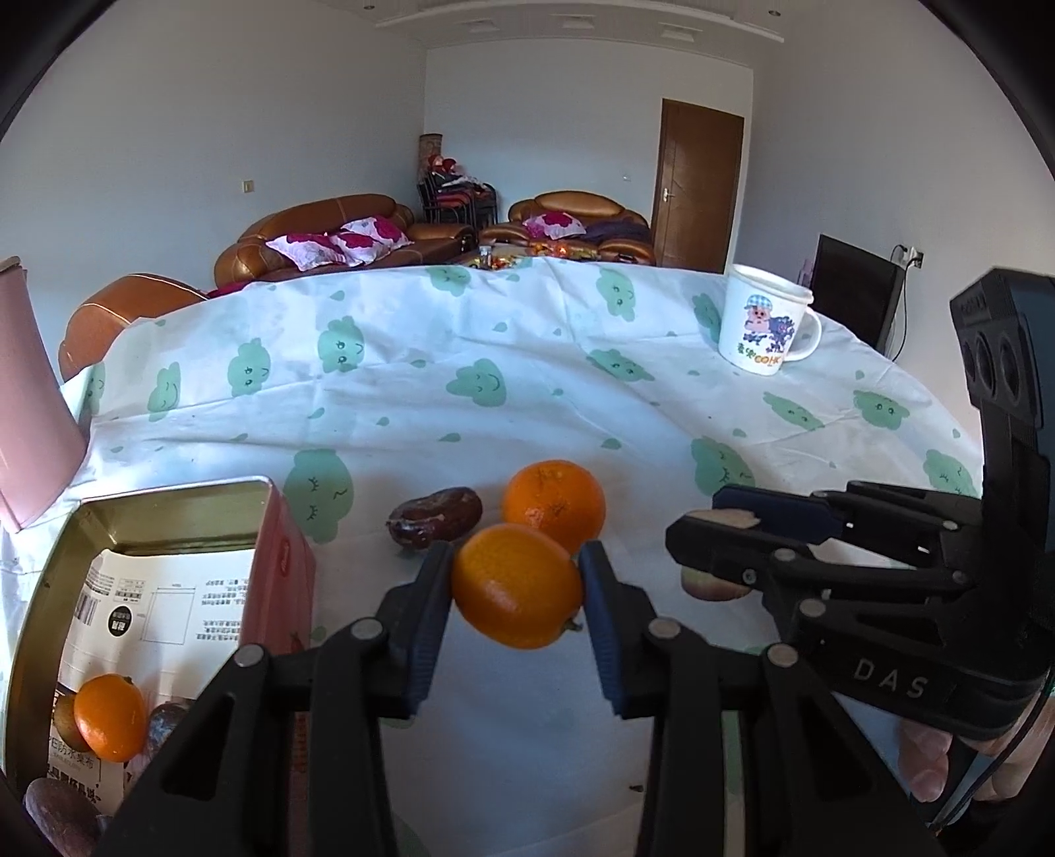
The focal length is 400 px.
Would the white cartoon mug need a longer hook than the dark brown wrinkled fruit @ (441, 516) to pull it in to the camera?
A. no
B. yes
B
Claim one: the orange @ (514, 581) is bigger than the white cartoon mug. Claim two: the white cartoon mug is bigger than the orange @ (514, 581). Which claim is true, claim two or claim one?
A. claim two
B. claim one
A
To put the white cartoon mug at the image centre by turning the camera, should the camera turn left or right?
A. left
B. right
B
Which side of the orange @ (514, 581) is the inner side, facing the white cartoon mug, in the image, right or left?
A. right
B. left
A
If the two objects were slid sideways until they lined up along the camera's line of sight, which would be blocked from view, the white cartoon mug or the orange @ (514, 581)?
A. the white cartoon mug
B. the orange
A
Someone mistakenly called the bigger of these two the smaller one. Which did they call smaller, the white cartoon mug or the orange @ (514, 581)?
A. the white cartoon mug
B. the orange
A
